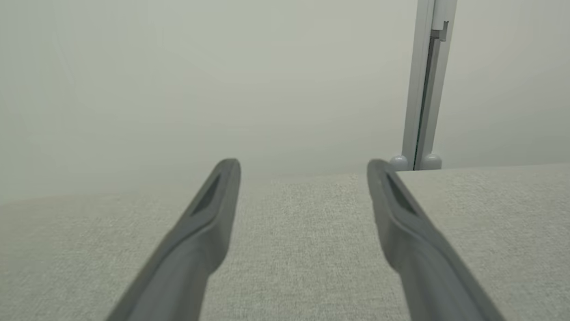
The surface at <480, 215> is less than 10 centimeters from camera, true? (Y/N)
N
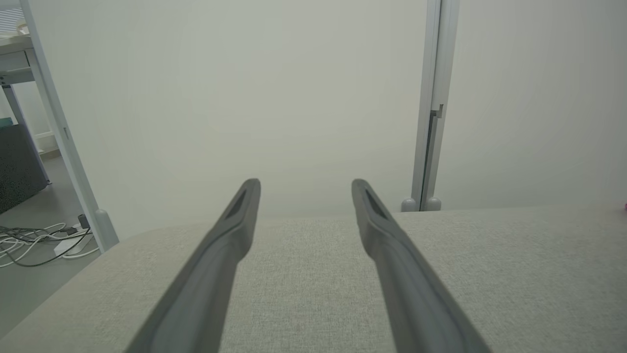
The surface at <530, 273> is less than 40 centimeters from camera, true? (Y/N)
Y
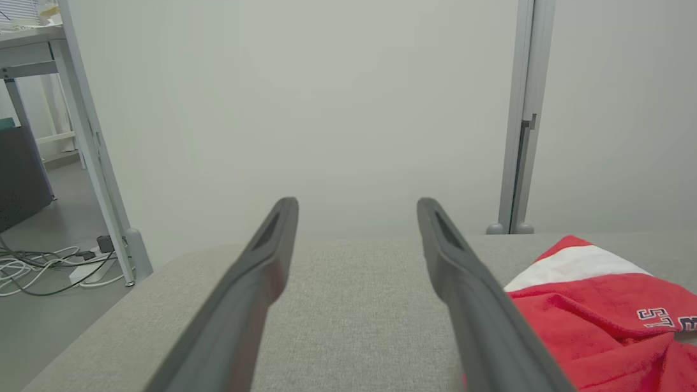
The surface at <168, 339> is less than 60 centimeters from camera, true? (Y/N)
Y
